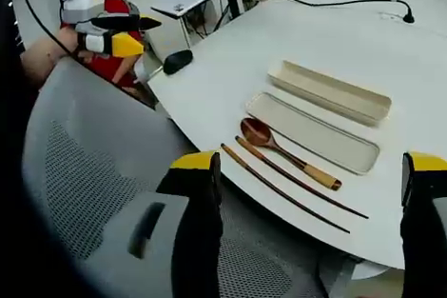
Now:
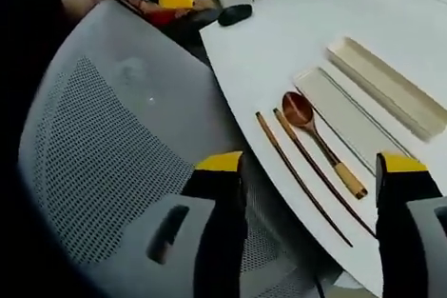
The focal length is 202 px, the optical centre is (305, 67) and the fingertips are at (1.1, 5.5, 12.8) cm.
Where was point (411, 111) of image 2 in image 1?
[356, 107]
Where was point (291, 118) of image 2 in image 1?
[253, 140]
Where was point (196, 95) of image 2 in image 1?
[161, 142]
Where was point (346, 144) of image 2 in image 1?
[307, 148]
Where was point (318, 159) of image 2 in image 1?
[287, 168]
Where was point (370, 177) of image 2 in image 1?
[338, 169]
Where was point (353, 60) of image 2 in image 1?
[294, 79]
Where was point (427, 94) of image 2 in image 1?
[367, 90]
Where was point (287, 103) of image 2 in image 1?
[246, 128]
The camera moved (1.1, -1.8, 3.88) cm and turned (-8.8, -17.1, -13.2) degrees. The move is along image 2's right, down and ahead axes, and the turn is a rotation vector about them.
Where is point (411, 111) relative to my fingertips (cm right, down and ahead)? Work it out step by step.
Match in image 1: (356, 107)
Lens distortion: too large to triangulate
Depth by eye: about 26.8 cm
Right of the camera: about 15.9 cm
Down from the camera: about 6.7 cm
From the fingertips = (right, down, depth) - fingertips = (15.9, 6.7, 26.8) - (1.1, 5.5, 12.8) = (14.8, 1.2, 14.0) cm
Between the fingers? no
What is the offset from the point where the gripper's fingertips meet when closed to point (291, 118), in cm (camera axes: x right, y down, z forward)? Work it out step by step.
Match in image 1: (253, 140)
Lens distortion: too large to triangulate
Depth by eye: about 28.4 cm
Right of the camera: about -2.0 cm
Down from the camera: about 7.4 cm
From the fingertips = (right, down, depth) - fingertips = (-2.0, 7.4, 28.4) - (1.1, 5.5, 12.8) = (-3.1, 1.9, 15.6) cm
Between the fingers? no
